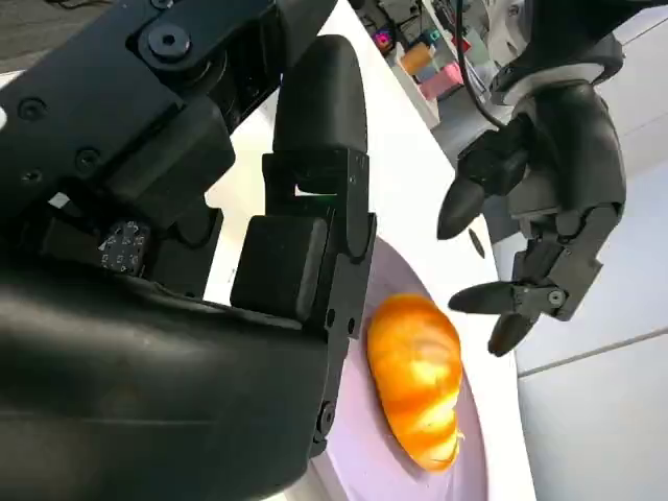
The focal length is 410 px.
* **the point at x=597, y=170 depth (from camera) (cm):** 20
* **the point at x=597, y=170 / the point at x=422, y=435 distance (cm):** 18
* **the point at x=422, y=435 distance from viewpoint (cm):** 25
